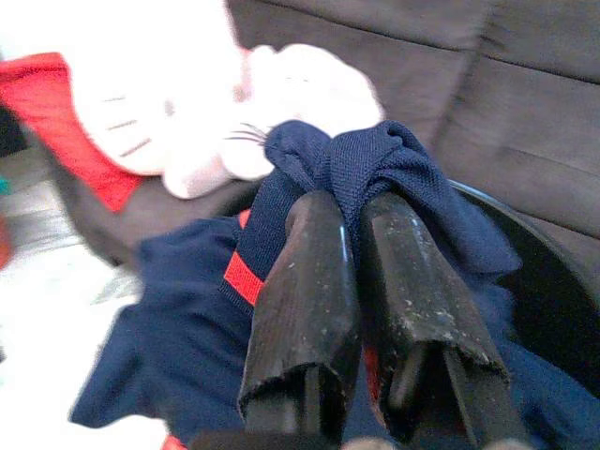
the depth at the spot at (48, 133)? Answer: ~74 centimeters
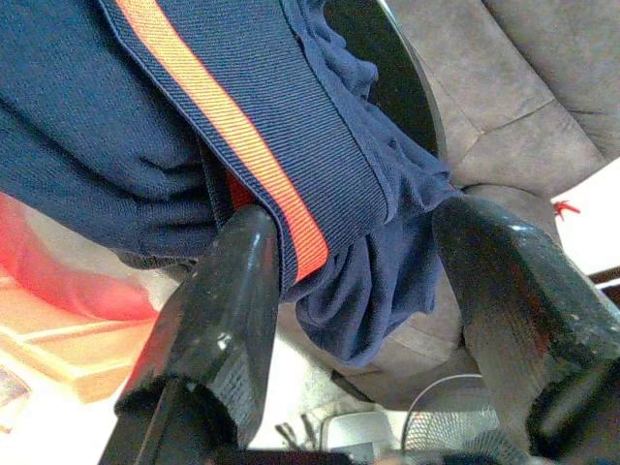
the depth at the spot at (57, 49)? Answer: ~9 centimeters
